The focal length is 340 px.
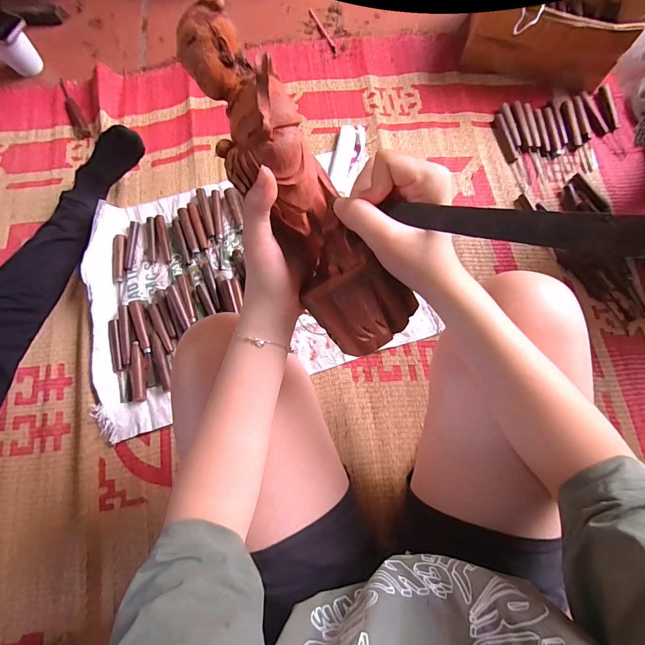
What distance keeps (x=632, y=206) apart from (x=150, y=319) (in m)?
1.03

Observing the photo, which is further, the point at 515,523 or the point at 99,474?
the point at 99,474

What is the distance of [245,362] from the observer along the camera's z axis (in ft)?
0.92

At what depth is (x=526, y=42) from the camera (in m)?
0.72

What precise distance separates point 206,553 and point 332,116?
2.852 ft

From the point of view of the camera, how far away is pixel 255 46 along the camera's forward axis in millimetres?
854

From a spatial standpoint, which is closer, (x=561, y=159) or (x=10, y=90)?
(x=561, y=159)

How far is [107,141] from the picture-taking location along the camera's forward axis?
0.67 meters

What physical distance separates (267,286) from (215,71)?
0.485ft

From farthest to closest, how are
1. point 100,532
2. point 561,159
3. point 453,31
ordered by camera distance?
point 453,31, point 561,159, point 100,532

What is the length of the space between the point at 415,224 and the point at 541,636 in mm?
270

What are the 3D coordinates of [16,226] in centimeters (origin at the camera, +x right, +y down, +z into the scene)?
(-68.9, -21.5, 77.7)

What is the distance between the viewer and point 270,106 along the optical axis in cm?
21.9

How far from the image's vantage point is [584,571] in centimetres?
23.5

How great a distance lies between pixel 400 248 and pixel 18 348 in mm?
780

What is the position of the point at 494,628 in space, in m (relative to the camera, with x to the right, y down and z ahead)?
(0.120, 0.213, 0.235)

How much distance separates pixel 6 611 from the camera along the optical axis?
576mm

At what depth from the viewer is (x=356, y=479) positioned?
59.8 cm

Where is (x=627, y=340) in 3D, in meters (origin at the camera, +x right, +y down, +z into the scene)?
(0.586, 0.035, 0.645)

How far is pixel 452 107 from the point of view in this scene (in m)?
0.80

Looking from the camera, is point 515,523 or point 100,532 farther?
point 100,532

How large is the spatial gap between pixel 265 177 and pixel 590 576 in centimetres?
34.8

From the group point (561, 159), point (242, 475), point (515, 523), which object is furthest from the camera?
point (561, 159)
